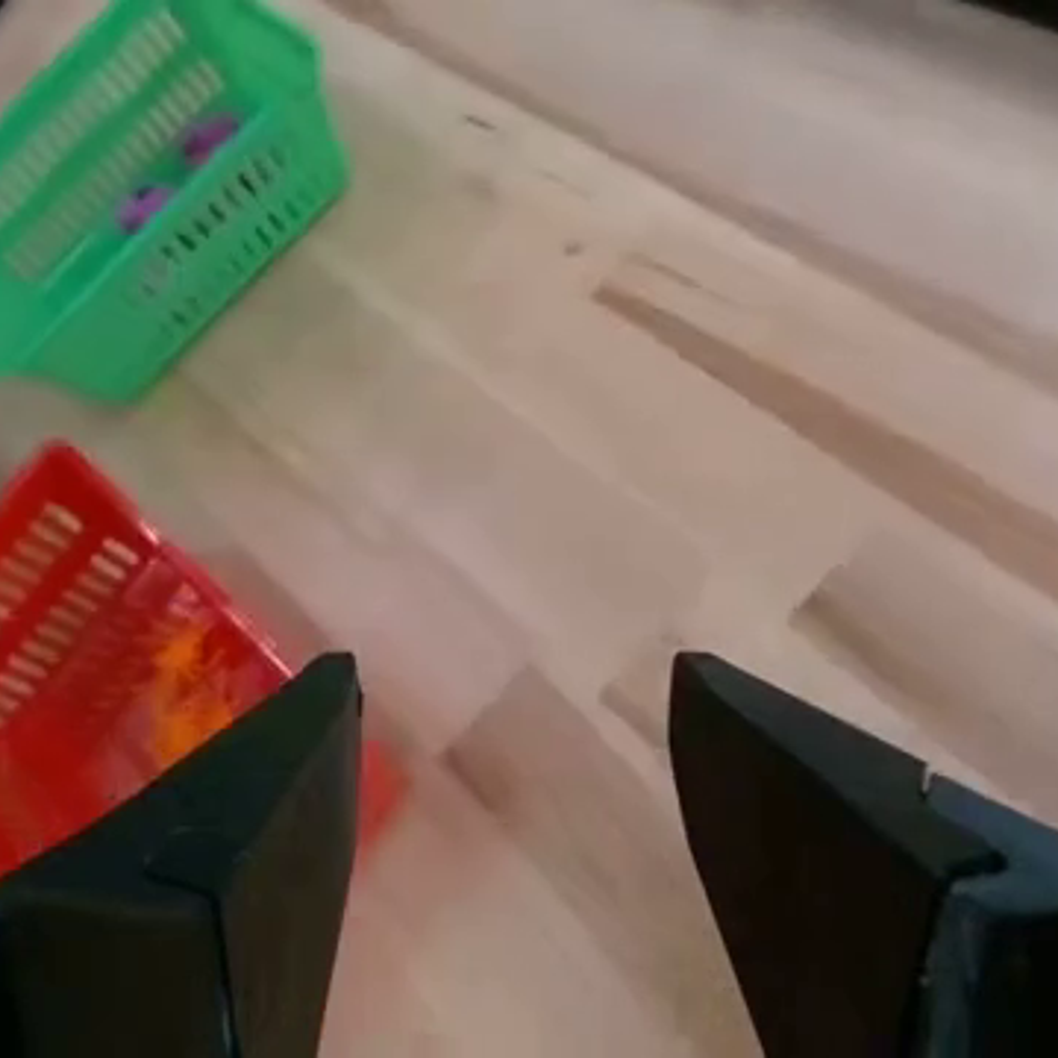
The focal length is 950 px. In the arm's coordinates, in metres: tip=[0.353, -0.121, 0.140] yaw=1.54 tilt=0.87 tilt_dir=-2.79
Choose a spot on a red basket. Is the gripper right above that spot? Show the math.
Red basket: at (72, 659)
Going straight down, the gripper lands at: (728, 832)
Gap right in the picture ≈ -0.204 m
Gap up in the picture ≈ 0.063 m
Picture right, in the arm's axes = (cos(yaw), sin(yaw)) = (cos(1.54), sin(1.54)) = (0.031, 1.000)
Picture up, in the arm's axes = (-sin(yaw), cos(yaw)) = (-1.000, 0.031)
Move = gap right × picture right + gap up × picture up = -0.204 × (0.031, 1.000) + 0.063 × (-1.000, 0.031) = (-0.069, -0.202) m
New position = tip + move = (0.353, -0.121) + (-0.069, -0.202) = (0.284, -0.323) m
Length of the move = √((-0.069)² + (-0.202)²) = 0.213 m
Lined up (within 0.02 m)? 0.213 ≥ 0.02, so no
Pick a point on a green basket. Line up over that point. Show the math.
Green basket: at (83, 304)
Going straight down, the gripper lands at: (728, 832)
Gap right in the picture ≈ -0.177 m
Gap up in the picture ≈ 0.169 m
Picture right, in the arm's axes = (cos(yaw), sin(yaw)) = (cos(1.54), sin(1.54)) = (0.031, 1.000)
Picture up, in the arm's axes = (-sin(yaw), cos(yaw)) = (-1.000, 0.031)
Move = gap right × picture right + gap up × picture up = -0.177 × (0.031, 1.000) + 0.169 × (-1.000, 0.031) = (-0.174, -0.172) m
New position = tip + move = (0.353, -0.121) + (-0.174, -0.172) = (0.179, -0.293) m
Length of the move = √((-0.174)² + (-0.172)²) = 0.245 m
Lined up to begin with (within 0.02 m)? 0.245 ≥ 0.02, so no
